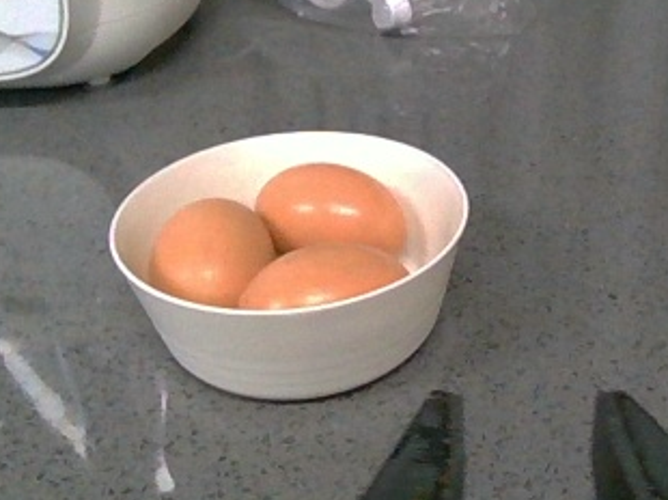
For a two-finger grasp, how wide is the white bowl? 4 in
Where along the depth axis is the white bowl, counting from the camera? 10 in, roughly.
